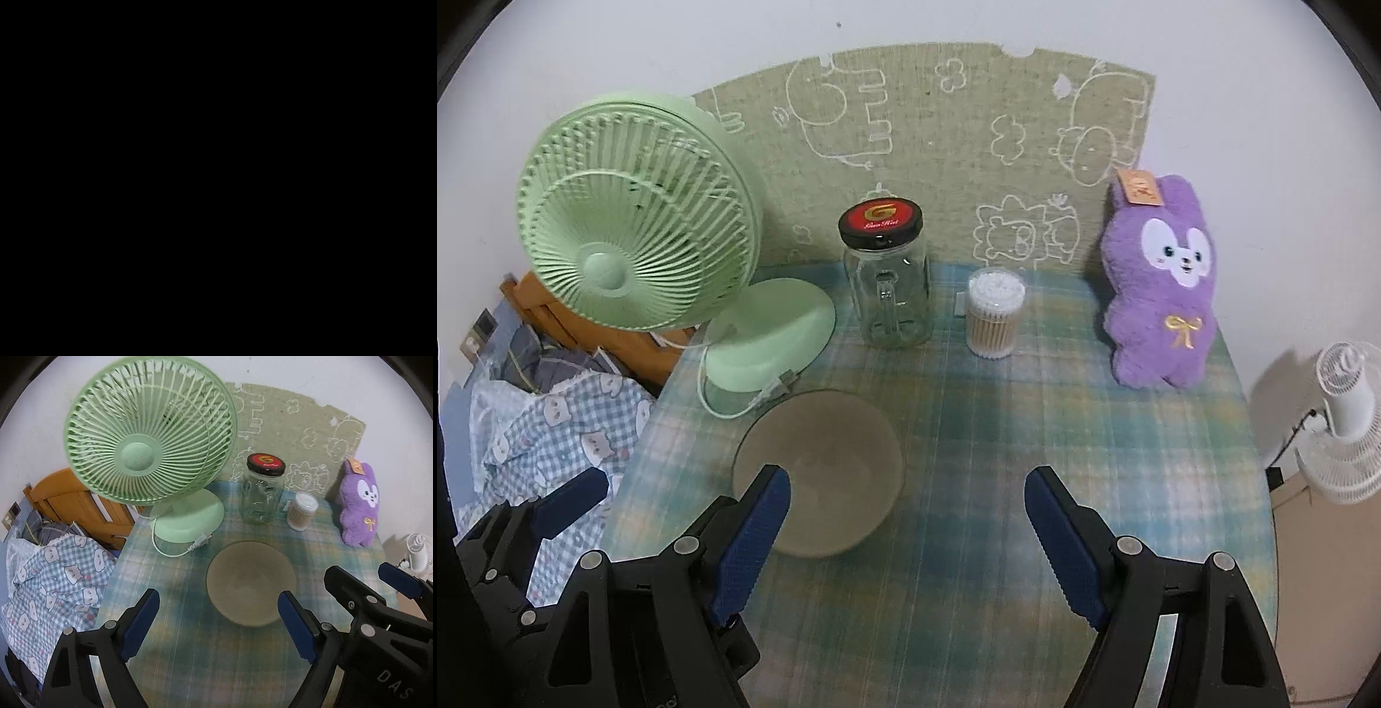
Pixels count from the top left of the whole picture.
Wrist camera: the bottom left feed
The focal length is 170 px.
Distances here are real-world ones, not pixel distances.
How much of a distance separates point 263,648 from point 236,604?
9.4cm

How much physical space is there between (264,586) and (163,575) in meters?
0.179

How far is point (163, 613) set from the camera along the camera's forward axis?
0.249m

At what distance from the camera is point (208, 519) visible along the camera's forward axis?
0.346 m

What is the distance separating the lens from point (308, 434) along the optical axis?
0.909ft

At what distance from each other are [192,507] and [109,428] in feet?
0.838

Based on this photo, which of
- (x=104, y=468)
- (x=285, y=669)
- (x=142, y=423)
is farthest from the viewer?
(x=285, y=669)

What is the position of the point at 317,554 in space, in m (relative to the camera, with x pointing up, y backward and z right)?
(-0.020, -0.314, 0.214)

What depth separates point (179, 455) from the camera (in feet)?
0.492

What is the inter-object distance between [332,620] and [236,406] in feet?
1.530

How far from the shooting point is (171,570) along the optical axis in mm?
296

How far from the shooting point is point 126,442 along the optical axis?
0.403 feet

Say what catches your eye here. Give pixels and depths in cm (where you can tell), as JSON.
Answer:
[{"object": "checked quilt", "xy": [48, 572]}, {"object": "plaid tablecloth", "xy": [189, 653], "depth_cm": 21.2}]

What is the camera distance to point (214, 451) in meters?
0.166

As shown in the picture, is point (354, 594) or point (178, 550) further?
point (178, 550)

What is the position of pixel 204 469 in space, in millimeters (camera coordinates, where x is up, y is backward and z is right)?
(90, -182, -16)

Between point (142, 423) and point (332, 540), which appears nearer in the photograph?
point (142, 423)

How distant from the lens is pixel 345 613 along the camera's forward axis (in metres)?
0.235
